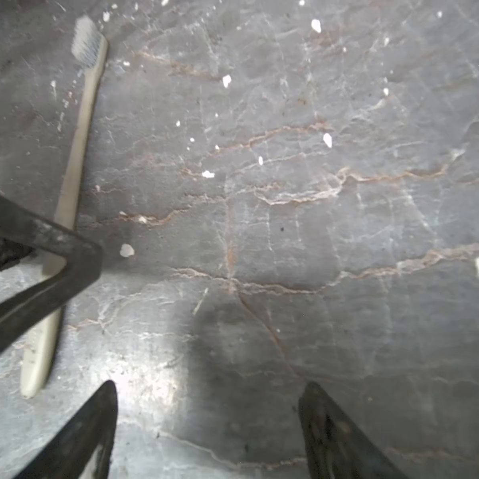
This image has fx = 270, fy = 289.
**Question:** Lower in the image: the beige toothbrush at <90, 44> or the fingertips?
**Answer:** the fingertips

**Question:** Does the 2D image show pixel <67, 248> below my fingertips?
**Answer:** no

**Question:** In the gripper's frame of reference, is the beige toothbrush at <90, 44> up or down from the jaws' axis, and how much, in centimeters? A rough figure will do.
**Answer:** 11 up

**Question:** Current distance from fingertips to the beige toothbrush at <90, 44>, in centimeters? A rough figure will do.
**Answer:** 18

